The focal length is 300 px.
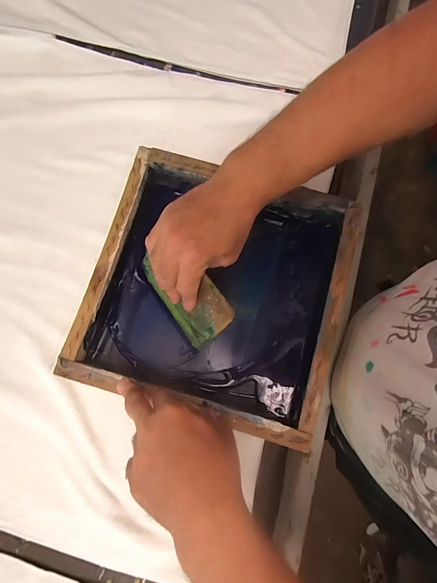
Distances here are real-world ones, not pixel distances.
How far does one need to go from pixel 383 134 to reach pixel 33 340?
48.6 centimetres

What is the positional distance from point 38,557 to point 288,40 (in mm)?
865

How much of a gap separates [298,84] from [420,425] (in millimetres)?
533

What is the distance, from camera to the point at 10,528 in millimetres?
363

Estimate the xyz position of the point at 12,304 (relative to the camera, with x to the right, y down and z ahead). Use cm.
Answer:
(-29.8, 2.0, 42.3)

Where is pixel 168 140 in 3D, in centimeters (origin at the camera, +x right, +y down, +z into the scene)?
(-8.1, -24.4, 48.7)

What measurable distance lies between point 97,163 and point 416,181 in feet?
5.580

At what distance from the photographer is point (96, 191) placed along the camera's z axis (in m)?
0.467

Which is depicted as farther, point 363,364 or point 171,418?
point 363,364

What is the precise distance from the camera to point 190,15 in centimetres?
57.8

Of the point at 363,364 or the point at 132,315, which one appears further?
the point at 132,315

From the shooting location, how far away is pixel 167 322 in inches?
16.64

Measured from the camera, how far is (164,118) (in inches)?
19.67

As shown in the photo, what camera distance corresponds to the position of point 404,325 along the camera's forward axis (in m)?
0.304

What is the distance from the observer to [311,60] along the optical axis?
1.740 ft

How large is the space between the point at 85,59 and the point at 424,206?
171.0 centimetres

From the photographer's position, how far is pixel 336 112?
269 mm

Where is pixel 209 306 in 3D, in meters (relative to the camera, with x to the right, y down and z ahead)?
(-0.011, 0.019, 0.350)

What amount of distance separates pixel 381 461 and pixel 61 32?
81.4 cm

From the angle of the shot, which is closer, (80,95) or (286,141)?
(286,141)

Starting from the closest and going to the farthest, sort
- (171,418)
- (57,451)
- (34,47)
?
(171,418) → (57,451) → (34,47)

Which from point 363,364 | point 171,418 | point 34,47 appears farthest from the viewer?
point 34,47

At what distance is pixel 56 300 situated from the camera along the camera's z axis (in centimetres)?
42.7
